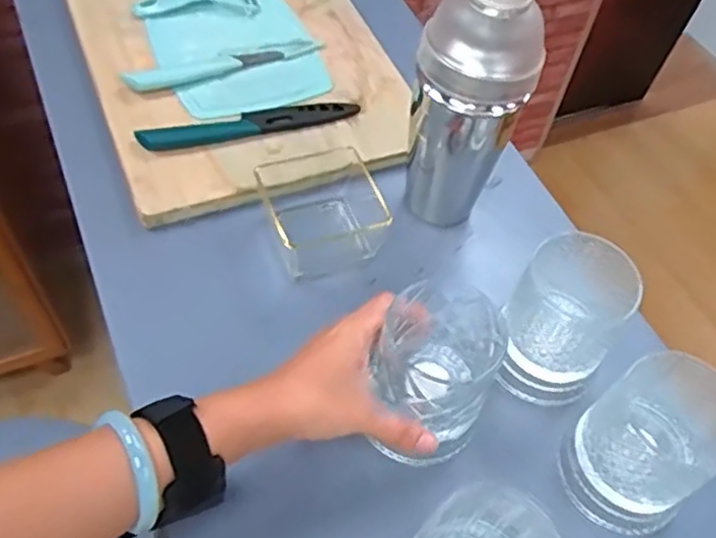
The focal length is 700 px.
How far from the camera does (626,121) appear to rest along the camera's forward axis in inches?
91.24

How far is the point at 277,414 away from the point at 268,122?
1.015 feet

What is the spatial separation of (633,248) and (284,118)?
1.578 m

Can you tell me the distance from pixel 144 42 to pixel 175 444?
0.463 metres

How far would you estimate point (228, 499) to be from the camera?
44.7cm

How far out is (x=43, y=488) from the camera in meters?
0.319

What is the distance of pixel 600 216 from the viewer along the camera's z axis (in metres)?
2.004

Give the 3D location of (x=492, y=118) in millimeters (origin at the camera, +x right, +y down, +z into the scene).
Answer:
(99, -110, 500)

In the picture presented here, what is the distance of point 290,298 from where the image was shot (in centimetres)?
56.3

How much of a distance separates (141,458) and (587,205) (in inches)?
73.87

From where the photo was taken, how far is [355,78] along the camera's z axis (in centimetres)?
67.5

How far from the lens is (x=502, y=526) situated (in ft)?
1.324

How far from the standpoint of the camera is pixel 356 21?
2.420 ft

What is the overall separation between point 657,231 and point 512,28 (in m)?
1.752

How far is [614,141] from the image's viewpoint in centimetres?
227.8

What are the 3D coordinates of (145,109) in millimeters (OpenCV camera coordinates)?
(-185, -141, 622)

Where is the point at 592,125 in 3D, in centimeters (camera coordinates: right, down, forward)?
(78.7, -47.8, 227.2)
